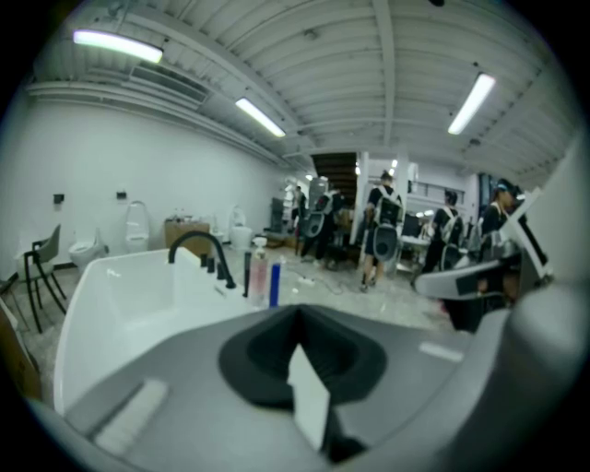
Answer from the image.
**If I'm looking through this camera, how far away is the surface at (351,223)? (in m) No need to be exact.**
3.39 m or so.

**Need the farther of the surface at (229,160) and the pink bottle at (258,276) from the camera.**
The more distant is the surface at (229,160).

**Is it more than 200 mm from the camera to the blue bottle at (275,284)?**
Yes.

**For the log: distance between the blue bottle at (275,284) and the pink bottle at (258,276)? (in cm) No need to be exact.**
About 7 cm.

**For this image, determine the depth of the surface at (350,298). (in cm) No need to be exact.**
About 158 cm from the camera.

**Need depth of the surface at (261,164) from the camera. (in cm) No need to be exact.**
374 cm or so.

